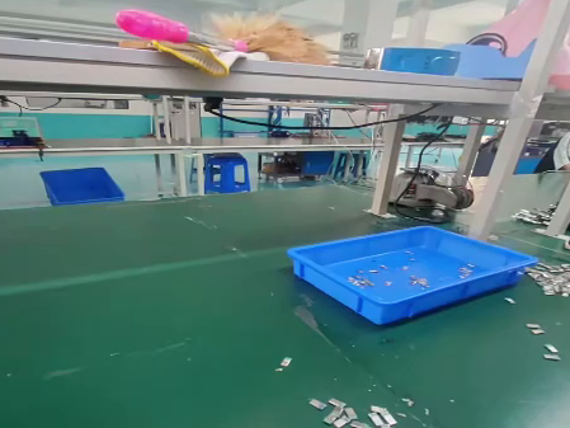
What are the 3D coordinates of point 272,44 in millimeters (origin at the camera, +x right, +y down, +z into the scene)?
(-17, -291, 547)

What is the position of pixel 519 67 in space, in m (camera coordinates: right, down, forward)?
(0.428, -0.349, 0.768)

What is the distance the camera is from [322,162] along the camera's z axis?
5.160 metres

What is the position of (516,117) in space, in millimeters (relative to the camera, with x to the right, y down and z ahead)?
(428, -231, 768)

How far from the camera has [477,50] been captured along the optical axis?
0.816m

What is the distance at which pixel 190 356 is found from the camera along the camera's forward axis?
45.2cm

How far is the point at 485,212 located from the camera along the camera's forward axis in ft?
2.795

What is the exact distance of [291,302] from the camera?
600 millimetres

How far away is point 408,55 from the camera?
70.8 cm

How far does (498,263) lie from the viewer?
74.1cm

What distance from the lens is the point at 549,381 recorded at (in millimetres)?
430

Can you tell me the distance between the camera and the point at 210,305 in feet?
1.862

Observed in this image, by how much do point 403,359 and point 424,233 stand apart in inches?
19.03
